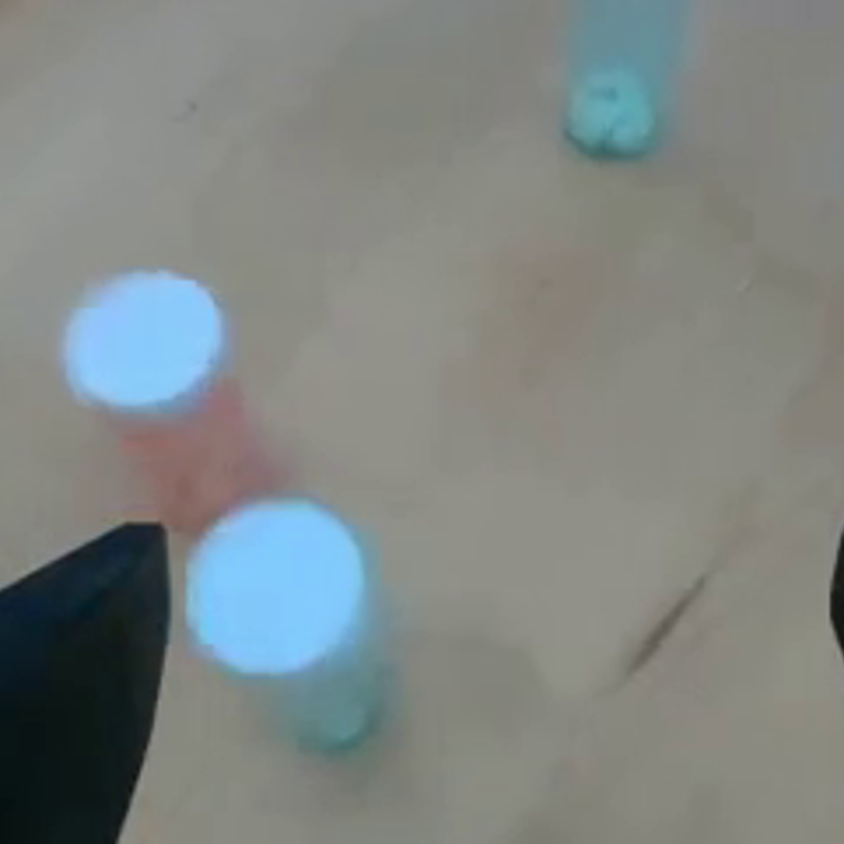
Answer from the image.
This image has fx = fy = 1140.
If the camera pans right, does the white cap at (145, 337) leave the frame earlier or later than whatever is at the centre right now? earlier
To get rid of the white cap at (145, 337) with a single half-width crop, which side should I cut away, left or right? left
